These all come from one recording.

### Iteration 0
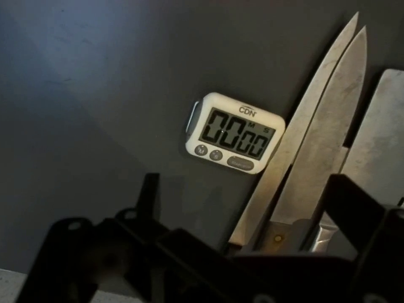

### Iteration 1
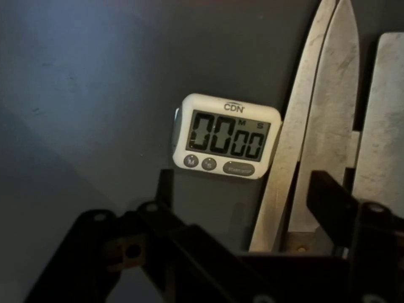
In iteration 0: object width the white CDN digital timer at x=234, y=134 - 8.5 cm
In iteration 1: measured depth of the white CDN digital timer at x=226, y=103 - 23.7 cm
